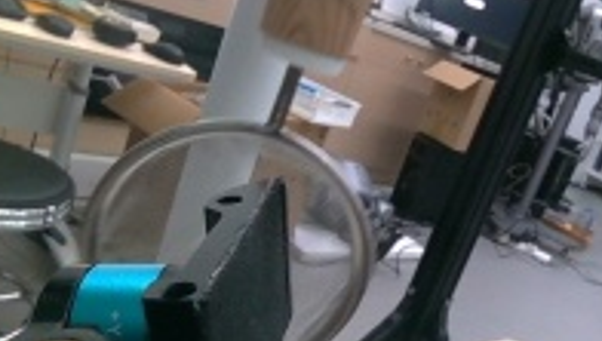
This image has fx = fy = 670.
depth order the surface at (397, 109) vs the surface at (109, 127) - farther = The surface at (397, 109)
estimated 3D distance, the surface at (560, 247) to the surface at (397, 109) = 4.1 ft
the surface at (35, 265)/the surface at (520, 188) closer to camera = The surface at (35, 265)
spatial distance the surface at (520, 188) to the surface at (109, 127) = 7.3 ft
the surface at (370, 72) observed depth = 10.3 ft
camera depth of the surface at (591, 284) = 10.5 ft
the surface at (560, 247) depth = 11.7 ft
